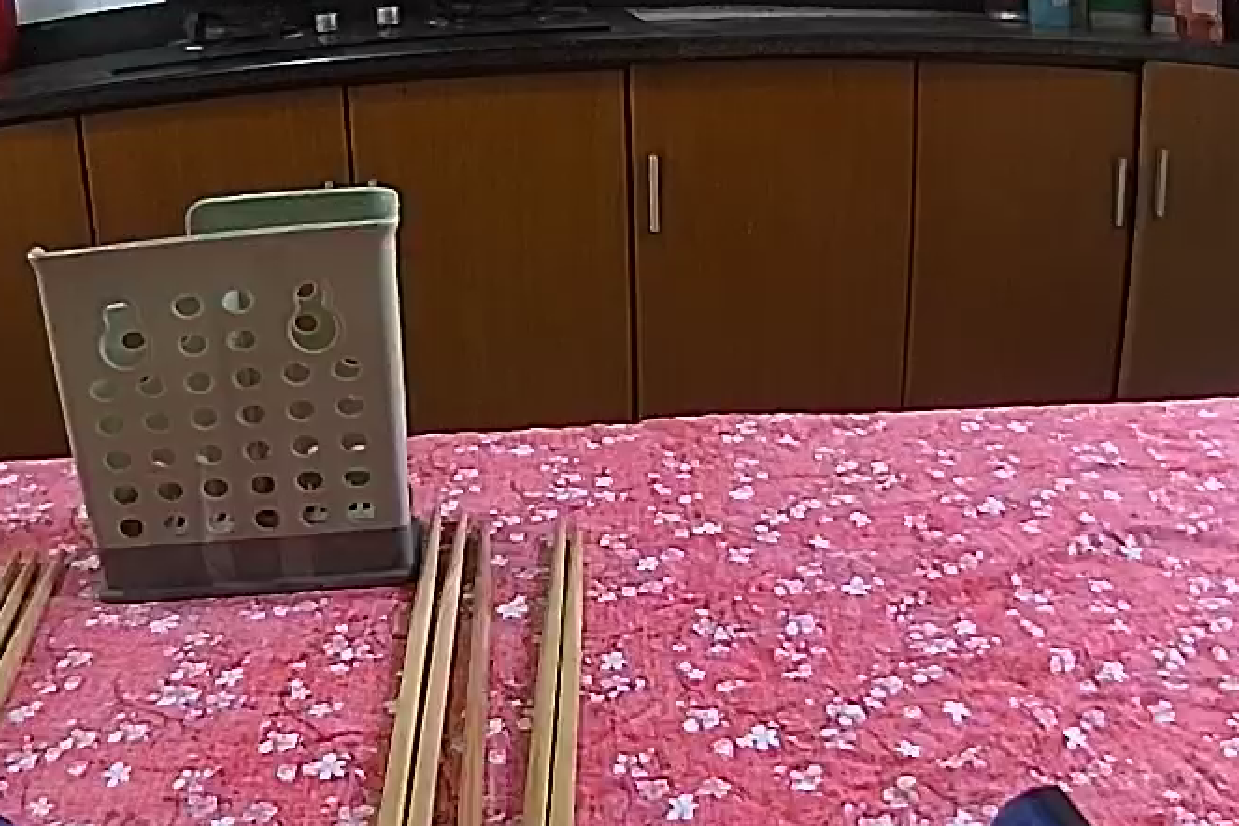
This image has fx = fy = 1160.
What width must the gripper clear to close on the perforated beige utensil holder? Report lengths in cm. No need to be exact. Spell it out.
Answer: Twelve centimetres.
